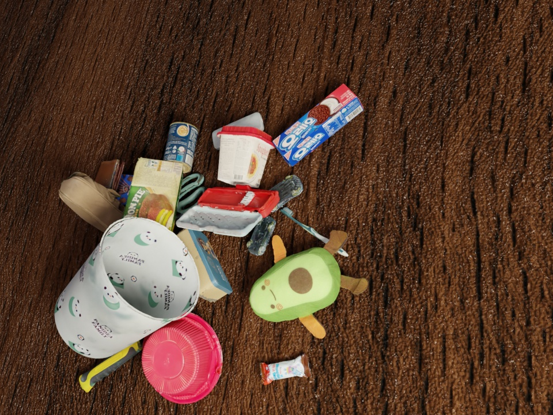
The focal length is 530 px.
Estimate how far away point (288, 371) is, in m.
1.02
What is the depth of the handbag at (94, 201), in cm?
132.2
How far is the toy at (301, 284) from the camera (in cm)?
104.9
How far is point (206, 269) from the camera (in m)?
1.15
